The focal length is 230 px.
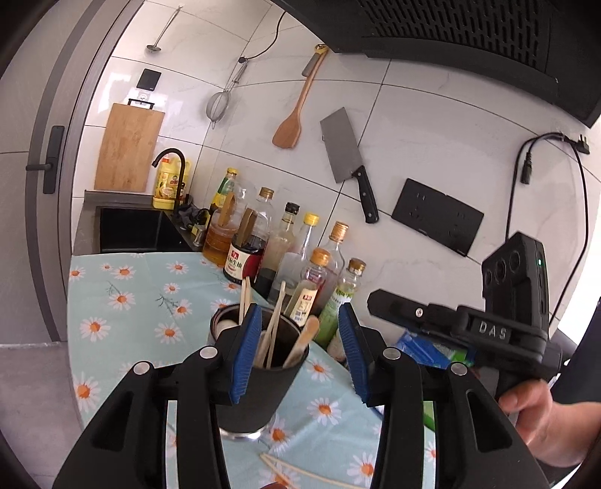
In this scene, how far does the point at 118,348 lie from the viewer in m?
0.258

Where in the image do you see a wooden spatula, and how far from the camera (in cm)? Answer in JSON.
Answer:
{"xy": [304, 334], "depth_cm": 21.4}

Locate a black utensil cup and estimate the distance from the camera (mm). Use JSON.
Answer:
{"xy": [259, 391], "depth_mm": 191}

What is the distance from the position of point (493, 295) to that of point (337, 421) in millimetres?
300

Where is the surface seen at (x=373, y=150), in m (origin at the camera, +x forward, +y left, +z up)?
(0.454, -0.156, 0.220)

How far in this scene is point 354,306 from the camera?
19.42 inches

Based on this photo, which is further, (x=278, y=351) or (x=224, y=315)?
(x=278, y=351)

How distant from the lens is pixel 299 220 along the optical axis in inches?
23.06

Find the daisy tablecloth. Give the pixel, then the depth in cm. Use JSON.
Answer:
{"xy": [124, 312], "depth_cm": 33.1}

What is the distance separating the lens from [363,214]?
48.0 cm

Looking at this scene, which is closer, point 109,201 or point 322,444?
point 322,444

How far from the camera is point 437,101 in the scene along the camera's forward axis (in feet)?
1.143

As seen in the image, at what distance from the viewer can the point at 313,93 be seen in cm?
54.6

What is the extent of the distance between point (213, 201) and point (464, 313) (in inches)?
29.52

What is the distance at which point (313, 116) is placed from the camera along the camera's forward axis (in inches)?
21.60

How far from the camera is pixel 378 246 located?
461 millimetres

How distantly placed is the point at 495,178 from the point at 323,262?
372 mm

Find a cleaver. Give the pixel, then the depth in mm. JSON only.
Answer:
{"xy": [346, 161], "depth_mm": 485}

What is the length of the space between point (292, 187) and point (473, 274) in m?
0.476

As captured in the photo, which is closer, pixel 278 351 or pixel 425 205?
pixel 278 351

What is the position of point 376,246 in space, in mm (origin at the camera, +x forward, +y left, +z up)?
(464, -153, 10)
